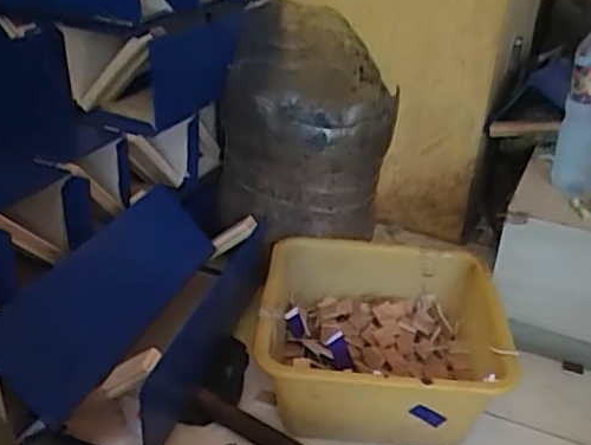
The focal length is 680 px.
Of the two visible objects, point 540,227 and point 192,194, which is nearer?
point 540,227

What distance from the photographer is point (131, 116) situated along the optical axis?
0.865 m

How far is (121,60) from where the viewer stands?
83.2 cm

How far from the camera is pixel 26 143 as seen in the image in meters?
0.790

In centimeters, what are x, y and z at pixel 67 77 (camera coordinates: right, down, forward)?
(-28.2, -17.9, 85.6)

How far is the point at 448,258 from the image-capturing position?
0.869 meters

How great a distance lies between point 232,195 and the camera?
962 mm

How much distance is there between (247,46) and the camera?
1.019 meters

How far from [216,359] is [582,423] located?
433 millimetres

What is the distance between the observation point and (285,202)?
879 millimetres

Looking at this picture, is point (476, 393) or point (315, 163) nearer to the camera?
point (476, 393)

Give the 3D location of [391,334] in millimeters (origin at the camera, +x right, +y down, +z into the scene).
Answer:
(115, 134, 813)

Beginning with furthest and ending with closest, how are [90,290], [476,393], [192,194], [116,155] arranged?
[192,194]
[116,155]
[90,290]
[476,393]

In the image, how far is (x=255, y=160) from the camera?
847 mm

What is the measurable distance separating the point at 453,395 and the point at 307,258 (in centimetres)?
28.5

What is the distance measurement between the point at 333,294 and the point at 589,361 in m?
0.334

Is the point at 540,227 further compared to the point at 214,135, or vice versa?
the point at 214,135

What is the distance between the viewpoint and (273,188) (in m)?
0.868

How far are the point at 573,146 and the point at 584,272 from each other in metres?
0.167

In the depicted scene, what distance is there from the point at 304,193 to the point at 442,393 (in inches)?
12.62

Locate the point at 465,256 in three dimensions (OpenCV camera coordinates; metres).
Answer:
(0.218, 0.043, 0.872)

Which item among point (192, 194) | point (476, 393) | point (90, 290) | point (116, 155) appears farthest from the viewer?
point (192, 194)

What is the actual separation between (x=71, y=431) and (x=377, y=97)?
538mm
